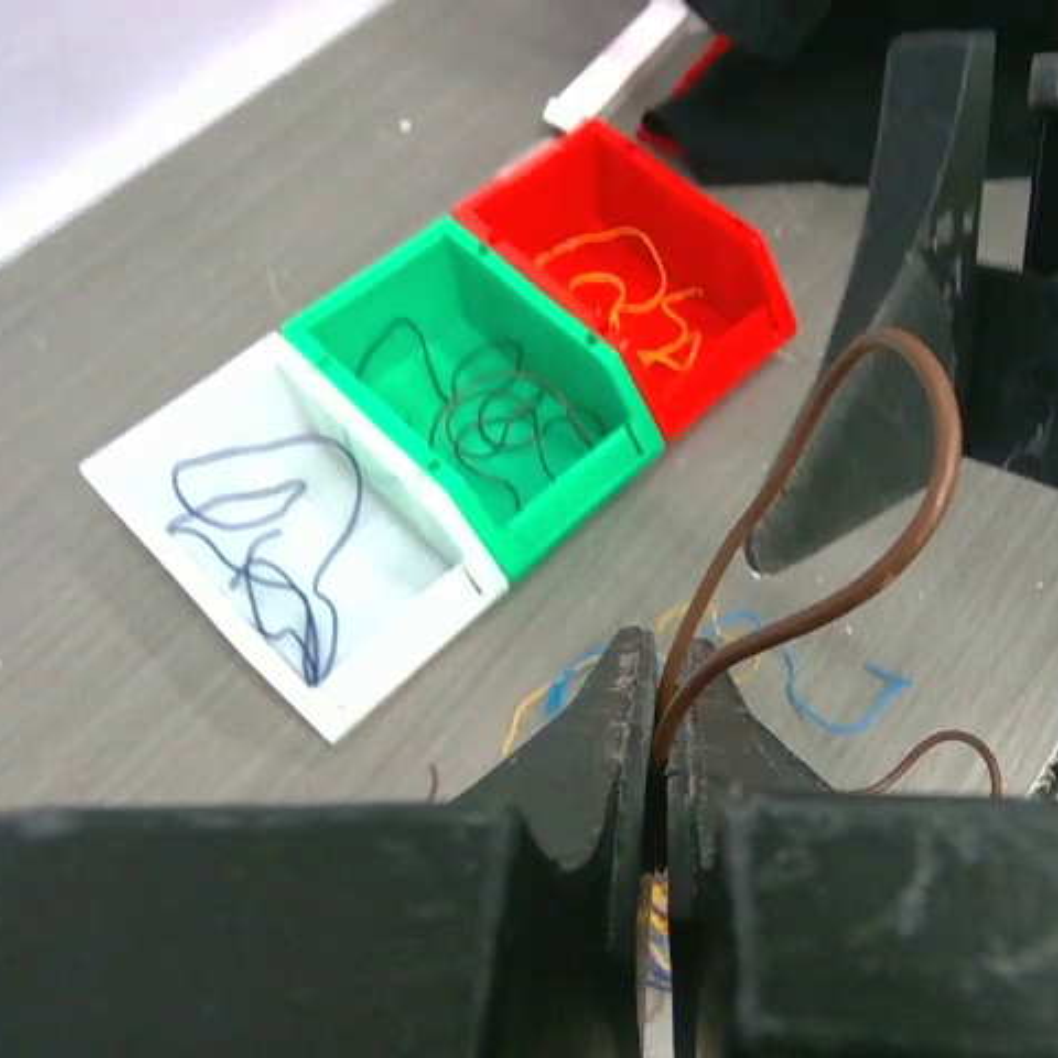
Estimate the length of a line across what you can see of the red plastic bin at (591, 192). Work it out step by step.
Actual size ~ 18.5 cm
Edge pixels: (537, 152), (747, 373)
Size in pixels = sqrt((747 - 537)**2 + (373 - 152)**2) = 305 px
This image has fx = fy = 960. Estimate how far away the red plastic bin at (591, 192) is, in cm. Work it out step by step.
Distance = focal length * actual size / size in pixels = 960 * 18.5 / 305 = 58.2 cm
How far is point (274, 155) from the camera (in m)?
0.672
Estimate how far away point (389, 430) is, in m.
0.490
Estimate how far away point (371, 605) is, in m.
0.529
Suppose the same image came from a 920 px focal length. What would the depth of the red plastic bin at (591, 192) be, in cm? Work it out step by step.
Distance = focal length * actual size / size in pixels = 920 * 18.5 / 305 = 55.8 cm
